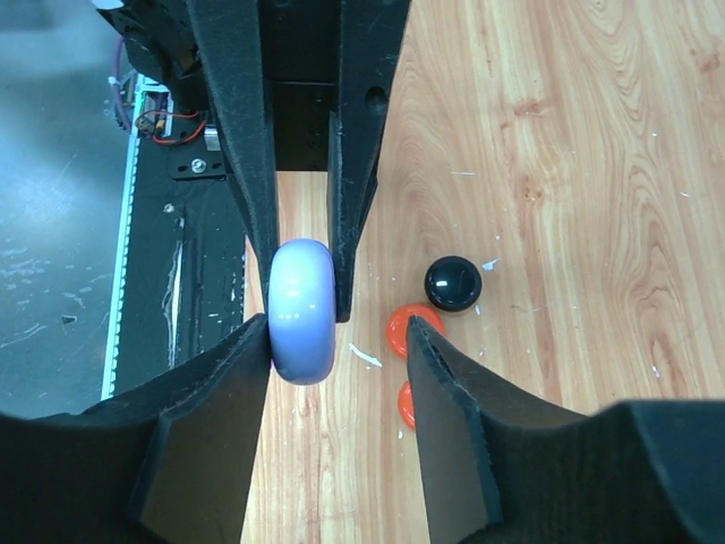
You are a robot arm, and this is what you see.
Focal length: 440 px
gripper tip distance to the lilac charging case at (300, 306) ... 23 millimeters
